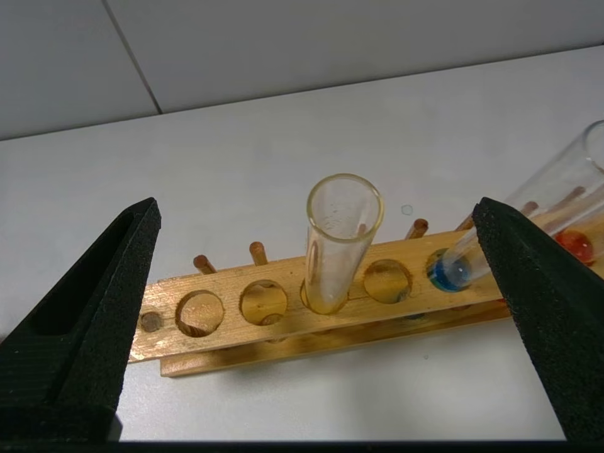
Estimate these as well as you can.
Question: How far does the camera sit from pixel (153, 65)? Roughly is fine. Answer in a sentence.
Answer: That's 311 mm.

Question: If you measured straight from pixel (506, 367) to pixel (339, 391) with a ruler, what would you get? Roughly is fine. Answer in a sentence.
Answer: My estimate is 107 mm.

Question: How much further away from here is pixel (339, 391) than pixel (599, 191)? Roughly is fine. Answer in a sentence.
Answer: Pixel (339, 391) sits 147 mm further back.

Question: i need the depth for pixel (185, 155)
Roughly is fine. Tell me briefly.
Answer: 336 mm, roughly.

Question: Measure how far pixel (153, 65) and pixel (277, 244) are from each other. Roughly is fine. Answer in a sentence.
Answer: They're about 171 mm apart.

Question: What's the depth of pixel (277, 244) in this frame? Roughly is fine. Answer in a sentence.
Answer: The depth is 299 mm.

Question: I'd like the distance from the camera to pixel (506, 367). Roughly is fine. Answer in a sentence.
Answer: It's about 261 mm away.

